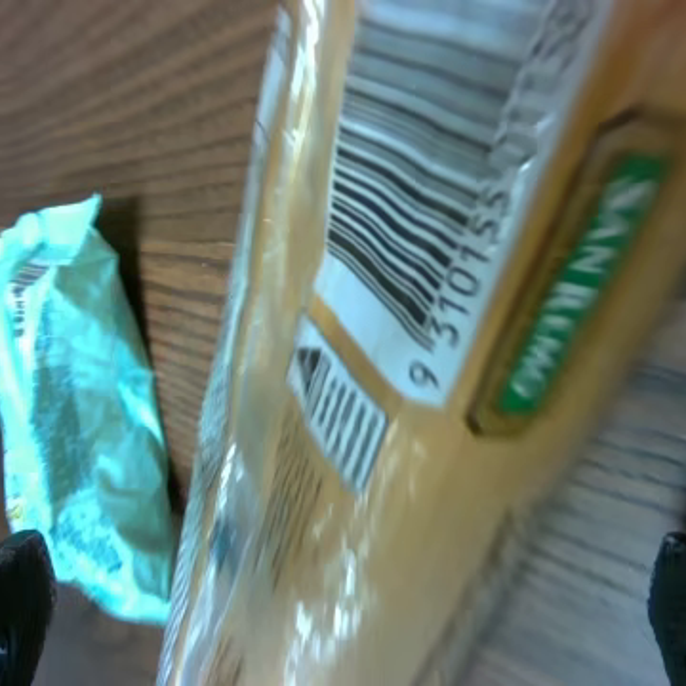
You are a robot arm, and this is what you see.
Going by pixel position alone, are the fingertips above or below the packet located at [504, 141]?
Below.
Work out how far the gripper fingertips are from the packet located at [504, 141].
Approximately 6.8 cm.
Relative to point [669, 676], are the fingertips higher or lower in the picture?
Higher.
